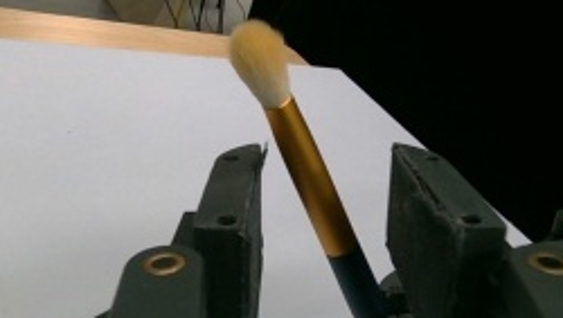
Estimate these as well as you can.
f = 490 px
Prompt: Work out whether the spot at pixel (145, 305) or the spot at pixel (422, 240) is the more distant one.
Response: spot at pixel (422, 240)

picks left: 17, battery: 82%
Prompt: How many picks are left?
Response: There are 17 picks left.

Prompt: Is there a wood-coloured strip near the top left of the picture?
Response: Yes, there is.

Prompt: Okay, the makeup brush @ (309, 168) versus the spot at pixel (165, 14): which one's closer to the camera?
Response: makeup brush @ (309, 168)

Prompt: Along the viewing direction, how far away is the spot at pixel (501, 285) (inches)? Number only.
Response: 2.8

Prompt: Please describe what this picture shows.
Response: A makeup brush with fluffy bristles is tilted between the two dark jaws of a gripper, above a flat surface.

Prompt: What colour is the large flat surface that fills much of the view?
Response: The large flat surface is white.

